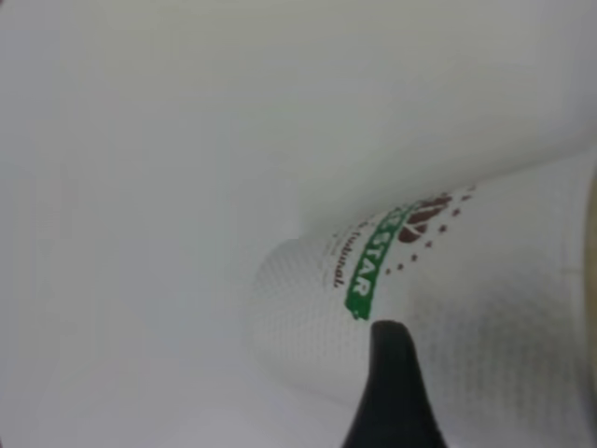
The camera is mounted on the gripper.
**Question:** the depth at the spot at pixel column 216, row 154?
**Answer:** The distance between the lens and the spot at pixel column 216, row 154 is 29.2 cm.

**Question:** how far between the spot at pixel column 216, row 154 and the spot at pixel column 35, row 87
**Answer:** The spot at pixel column 216, row 154 and the spot at pixel column 35, row 87 are 16.3 cm apart.

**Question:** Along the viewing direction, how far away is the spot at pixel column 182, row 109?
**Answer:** The camera's distance to the spot at pixel column 182, row 109 comes out to 30.2 cm.

